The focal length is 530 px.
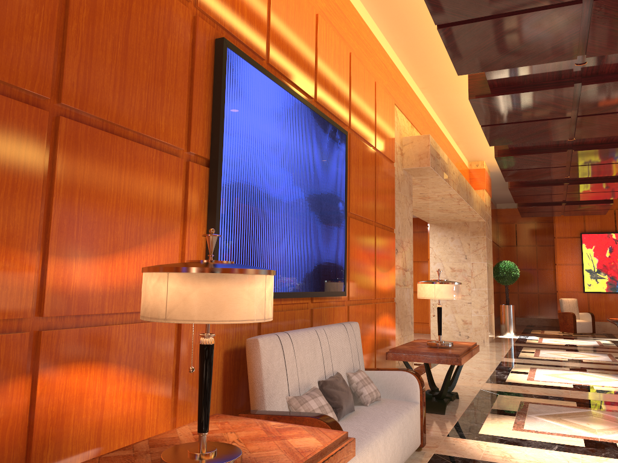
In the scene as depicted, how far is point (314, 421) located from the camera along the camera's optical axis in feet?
8.39

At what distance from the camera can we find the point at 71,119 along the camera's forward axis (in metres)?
2.10

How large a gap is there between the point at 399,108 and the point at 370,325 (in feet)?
9.65

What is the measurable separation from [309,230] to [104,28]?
2109 millimetres

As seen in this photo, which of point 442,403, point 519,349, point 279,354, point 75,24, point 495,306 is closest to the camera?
point 75,24

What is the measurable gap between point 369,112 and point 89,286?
398 cm

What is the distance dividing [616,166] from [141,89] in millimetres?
8836

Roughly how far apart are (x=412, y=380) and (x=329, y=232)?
1.29m

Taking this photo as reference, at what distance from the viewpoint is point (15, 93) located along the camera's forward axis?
1.88 m

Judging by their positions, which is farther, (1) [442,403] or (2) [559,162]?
(2) [559,162]

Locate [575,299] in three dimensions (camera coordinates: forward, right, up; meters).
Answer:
(15.19, 7.57, -2.54)

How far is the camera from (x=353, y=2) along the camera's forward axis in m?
5.39

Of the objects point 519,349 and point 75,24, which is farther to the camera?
point 519,349

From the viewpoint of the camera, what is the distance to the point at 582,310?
1544cm

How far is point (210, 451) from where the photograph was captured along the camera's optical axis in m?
1.77

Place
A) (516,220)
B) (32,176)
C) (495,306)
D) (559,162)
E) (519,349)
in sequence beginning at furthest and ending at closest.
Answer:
(516,220) > (495,306) > (519,349) > (559,162) > (32,176)

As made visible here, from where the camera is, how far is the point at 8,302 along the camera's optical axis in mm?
1801

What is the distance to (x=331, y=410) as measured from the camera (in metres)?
3.06

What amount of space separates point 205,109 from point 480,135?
28.3ft

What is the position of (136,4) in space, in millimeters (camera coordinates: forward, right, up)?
(2429, -785, 935)

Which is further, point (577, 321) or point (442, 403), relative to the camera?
point (577, 321)

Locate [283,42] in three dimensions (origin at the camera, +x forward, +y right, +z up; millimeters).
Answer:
(3793, -182, 1190)

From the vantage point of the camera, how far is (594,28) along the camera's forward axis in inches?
167
